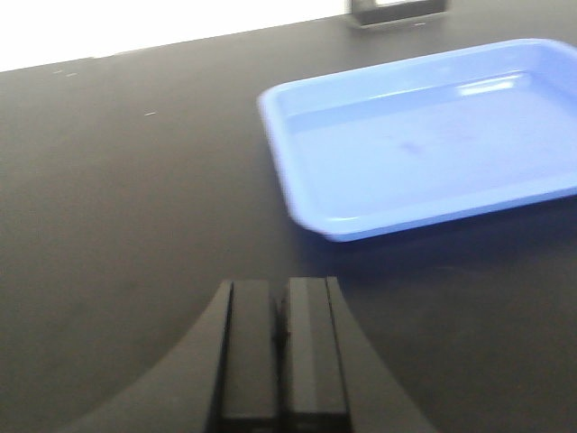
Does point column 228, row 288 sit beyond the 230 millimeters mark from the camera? No
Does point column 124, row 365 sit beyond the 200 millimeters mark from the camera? Yes
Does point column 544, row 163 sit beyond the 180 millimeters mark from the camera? Yes
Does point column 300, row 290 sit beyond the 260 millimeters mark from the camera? No
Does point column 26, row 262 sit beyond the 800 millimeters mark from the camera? No
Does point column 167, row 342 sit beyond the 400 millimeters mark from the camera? No
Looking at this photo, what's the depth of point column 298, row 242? Around 327 millimeters
